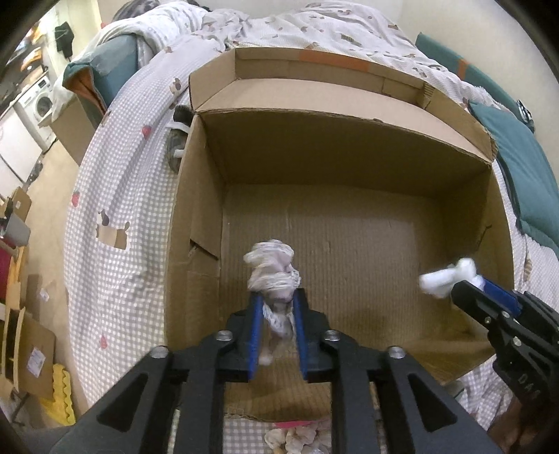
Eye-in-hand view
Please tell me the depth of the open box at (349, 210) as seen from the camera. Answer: Maybe 21.9 cm.
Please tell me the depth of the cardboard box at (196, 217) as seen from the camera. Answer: Maybe 13.4 cm.
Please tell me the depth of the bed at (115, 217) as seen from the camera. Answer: Maybe 22.0 cm.
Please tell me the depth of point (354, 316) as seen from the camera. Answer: Maybe 18.9 cm.
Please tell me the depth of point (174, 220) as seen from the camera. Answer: Maybe 10.3 cm.
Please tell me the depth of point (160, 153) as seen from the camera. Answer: Maybe 26.0 cm.
